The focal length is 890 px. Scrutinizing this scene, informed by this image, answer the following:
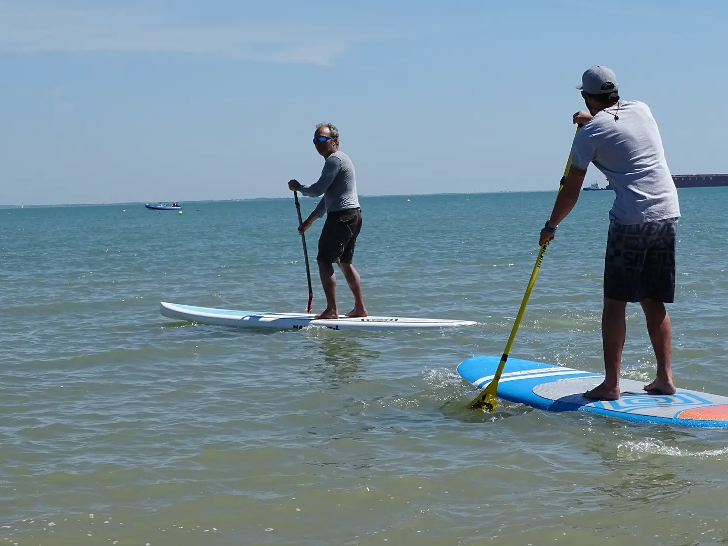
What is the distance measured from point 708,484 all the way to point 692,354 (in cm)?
346

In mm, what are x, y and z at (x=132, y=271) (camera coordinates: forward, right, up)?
(20002, -5184, 39)

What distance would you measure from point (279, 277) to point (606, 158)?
41.1 ft

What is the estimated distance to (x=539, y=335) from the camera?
351 inches

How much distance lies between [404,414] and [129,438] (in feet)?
5.62

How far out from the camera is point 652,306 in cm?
519

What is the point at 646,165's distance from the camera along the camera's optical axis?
4980 millimetres

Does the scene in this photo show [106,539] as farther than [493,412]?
No

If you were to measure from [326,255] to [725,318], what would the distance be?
4289 millimetres

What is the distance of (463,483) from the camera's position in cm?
436

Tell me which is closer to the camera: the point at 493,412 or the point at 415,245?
the point at 493,412

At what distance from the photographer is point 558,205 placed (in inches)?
202

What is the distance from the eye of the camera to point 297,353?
8.18 m

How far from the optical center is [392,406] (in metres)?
5.97

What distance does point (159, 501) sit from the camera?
4266 millimetres

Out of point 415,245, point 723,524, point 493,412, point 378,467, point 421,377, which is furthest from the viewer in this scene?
point 415,245

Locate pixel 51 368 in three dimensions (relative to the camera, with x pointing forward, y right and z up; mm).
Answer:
(7753, -2705, -829)

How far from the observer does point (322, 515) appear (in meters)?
4.04

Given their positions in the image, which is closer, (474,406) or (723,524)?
(723,524)

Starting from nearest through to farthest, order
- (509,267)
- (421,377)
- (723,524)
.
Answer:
1. (723,524)
2. (421,377)
3. (509,267)

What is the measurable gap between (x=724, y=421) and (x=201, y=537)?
299cm

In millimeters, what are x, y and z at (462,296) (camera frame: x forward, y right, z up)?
(12837, 1432, -334)

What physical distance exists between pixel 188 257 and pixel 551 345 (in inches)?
710
